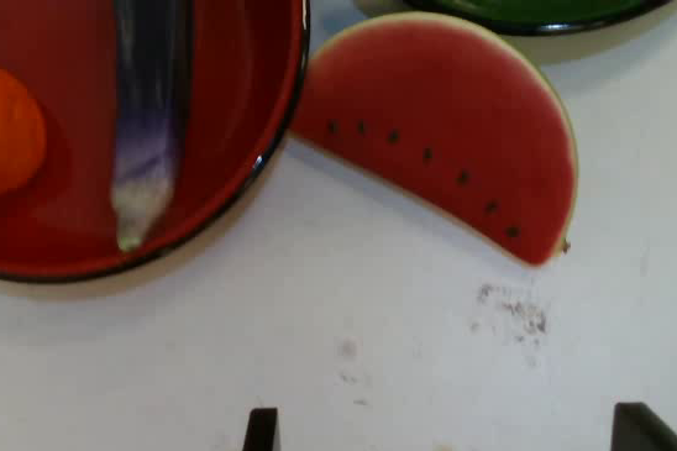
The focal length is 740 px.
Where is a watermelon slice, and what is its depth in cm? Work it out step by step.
Location: (420, 98)
Edges: (326, 46), (575, 184)
Span in the image = √((575 − 326)² + (184 − 46)²) = 285 px
Real span ≈ 12.4 cm
Distance = focal length × real span / span in the image = 740 × 12.4 / 285 = 32.2 cm
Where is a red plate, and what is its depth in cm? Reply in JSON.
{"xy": [47, 231], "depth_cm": 38.0}
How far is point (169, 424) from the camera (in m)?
0.364
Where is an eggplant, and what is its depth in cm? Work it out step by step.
Location: (153, 27)
Edges: (116, 125), (185, 126)
Span in the image = √((185 − 116)² + (126 − 125)²) = 69 px
Real span ≈ 3.2 cm
Distance = focal length × real span / span in the image = 740 × 3.2 / 69 = 34.3 cm
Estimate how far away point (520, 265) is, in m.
0.354
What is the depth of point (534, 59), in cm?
36.8
